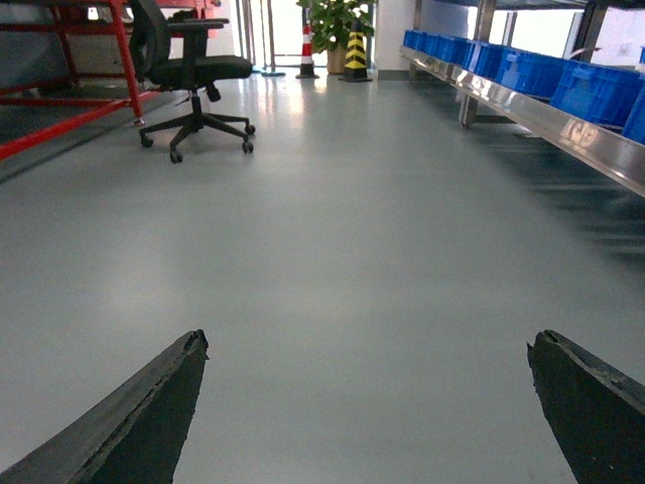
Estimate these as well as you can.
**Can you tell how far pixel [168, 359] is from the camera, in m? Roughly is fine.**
Around 0.09 meters.

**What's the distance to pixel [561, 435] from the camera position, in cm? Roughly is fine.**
About 9 centimeters.

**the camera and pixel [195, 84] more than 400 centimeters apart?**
no

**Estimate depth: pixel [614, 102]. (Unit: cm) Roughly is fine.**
Estimated at 120 centimeters.

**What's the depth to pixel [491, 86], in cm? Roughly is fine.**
Roughly 185 centimeters.

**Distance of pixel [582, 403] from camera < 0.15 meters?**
yes

